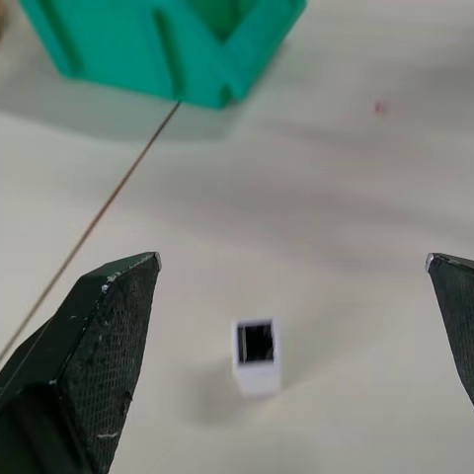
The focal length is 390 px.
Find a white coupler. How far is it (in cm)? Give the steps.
Pixel: (257, 356)
Opposite edges: (233, 358), (280, 356)
Span in the image = sqrt((280 - 233)^2 + (358 - 356)^2) = 47 px
Actual span: about 1.6 cm
Depth = focal length * actual span / span in the image = 390 * 1.6 / 47 = 13.3 cm
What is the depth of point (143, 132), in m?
0.251
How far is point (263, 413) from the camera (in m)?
0.146
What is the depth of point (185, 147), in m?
0.241
